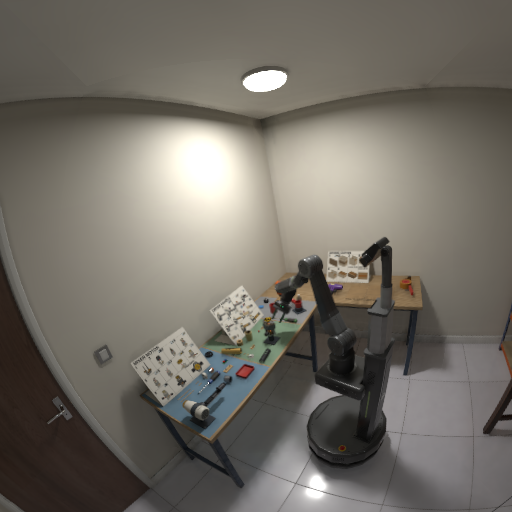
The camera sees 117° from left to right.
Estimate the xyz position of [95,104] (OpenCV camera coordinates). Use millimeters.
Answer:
(-870, -821, 993)

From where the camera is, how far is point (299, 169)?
7.767ft

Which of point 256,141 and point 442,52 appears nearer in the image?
point 442,52

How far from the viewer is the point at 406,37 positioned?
2.505 feet

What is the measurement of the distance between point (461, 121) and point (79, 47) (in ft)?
8.434

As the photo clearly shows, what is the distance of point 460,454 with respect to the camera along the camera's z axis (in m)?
0.916

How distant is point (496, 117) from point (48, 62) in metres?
2.949

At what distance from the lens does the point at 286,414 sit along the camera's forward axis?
71.08 inches

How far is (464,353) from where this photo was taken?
178.9 centimetres

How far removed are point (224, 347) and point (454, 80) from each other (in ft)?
8.939

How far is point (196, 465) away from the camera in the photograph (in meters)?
1.391

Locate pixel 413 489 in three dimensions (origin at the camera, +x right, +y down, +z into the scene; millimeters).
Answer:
(987, 1464, 853)

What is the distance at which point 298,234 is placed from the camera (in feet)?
8.578

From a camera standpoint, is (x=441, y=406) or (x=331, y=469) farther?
(x=441, y=406)

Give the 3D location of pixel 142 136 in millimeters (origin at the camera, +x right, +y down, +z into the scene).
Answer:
(-680, -716, 1283)

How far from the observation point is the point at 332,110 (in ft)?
6.514

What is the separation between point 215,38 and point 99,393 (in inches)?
72.22

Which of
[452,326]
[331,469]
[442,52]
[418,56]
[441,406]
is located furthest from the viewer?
[452,326]

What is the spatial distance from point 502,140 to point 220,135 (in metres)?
2.471

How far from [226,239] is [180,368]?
1037mm

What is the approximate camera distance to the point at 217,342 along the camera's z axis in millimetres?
1725

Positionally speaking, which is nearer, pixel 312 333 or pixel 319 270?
pixel 319 270

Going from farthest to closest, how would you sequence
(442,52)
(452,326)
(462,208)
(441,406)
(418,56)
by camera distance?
1. (452,326)
2. (462,208)
3. (441,406)
4. (418,56)
5. (442,52)
